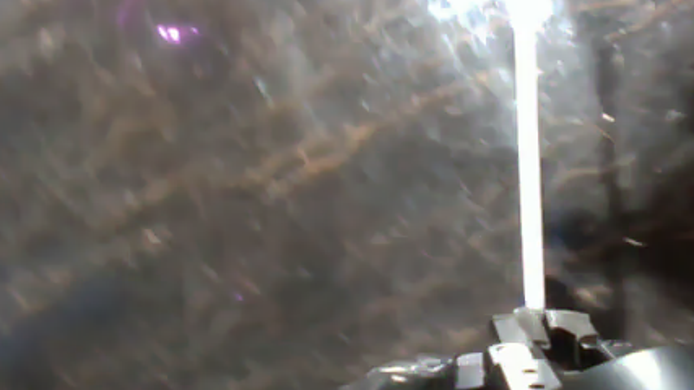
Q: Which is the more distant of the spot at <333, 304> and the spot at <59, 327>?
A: The spot at <59, 327>.
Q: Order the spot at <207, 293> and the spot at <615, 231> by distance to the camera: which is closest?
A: The spot at <615, 231>.
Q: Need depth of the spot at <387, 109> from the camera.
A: 45.0 cm.
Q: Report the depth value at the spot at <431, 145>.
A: 44.2 cm.
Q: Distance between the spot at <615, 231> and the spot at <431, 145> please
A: 11.8 cm.
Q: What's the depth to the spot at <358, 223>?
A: 47.0 cm.
